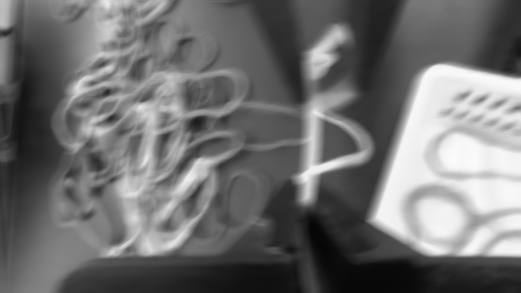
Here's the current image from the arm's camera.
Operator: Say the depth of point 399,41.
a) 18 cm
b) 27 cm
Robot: a) 18 cm
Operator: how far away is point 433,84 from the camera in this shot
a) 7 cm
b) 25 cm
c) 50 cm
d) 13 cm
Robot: d) 13 cm
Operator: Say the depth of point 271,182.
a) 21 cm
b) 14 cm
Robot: a) 21 cm
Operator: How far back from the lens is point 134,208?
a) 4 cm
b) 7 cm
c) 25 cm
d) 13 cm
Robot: c) 25 cm
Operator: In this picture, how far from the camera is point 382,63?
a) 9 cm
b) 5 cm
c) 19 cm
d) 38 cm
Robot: c) 19 cm
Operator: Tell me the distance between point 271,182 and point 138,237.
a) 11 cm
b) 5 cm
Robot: a) 11 cm
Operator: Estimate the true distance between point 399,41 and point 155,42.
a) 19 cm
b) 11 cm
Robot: a) 19 cm
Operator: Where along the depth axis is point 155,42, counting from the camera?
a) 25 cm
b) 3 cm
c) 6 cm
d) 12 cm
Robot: a) 25 cm
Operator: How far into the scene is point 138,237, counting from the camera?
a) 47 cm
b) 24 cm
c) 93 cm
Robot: b) 24 cm
